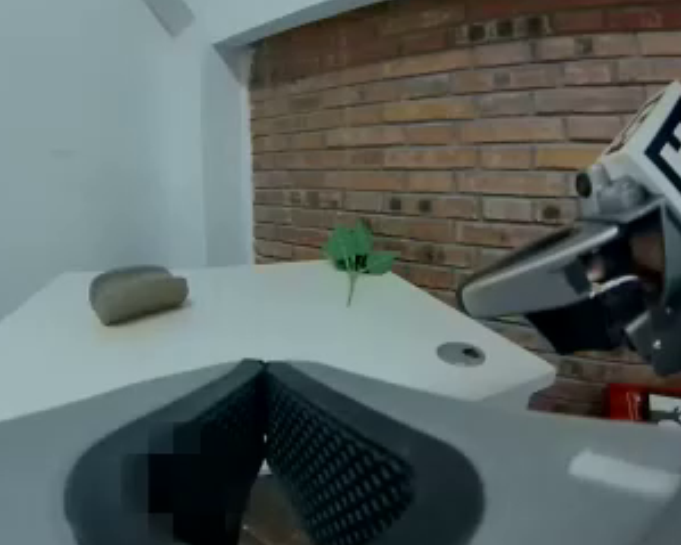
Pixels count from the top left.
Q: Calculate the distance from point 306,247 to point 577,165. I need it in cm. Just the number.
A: 74.6
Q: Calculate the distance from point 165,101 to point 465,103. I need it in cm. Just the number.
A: 88.5
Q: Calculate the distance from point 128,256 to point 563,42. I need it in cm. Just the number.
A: 126.8
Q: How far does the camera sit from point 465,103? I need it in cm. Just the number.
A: 74.6
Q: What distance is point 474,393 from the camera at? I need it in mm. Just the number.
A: 406
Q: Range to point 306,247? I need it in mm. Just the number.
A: 1064
